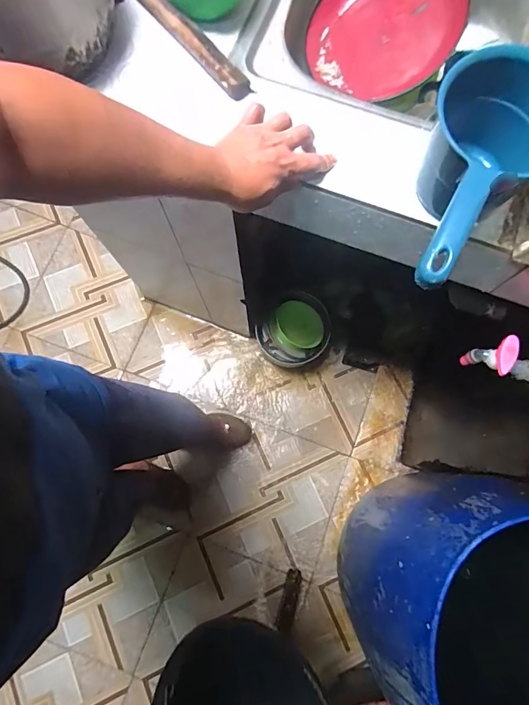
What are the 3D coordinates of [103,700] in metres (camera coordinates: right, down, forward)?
(-0.451, 0.977, 1.105)

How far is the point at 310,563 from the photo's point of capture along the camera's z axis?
3.973ft

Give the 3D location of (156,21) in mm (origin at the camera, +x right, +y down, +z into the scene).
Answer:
(-145, -449, 552)

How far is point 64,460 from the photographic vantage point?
35.3cm

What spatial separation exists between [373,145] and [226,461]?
1010mm

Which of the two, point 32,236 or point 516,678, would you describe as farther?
point 32,236

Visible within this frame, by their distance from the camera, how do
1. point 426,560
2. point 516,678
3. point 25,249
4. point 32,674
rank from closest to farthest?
point 426,560, point 516,678, point 32,674, point 25,249

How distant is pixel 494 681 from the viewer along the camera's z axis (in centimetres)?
67.0

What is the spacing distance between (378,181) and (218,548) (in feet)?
3.688

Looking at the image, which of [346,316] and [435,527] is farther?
[346,316]

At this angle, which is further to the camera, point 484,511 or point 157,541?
point 157,541

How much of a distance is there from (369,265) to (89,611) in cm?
133.9

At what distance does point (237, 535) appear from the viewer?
1241mm

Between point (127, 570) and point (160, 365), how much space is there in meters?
0.642

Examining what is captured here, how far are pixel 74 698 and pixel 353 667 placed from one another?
79.3cm

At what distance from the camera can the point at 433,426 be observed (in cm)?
117.1

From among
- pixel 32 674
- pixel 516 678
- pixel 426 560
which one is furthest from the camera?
pixel 32 674

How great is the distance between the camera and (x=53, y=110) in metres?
0.280

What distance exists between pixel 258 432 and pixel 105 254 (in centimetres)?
82.2

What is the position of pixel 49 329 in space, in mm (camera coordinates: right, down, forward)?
(-727, -77, 1363)

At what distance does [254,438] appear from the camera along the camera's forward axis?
1.314m

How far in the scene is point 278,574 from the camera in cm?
120.8

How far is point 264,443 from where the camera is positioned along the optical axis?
131.4 centimetres
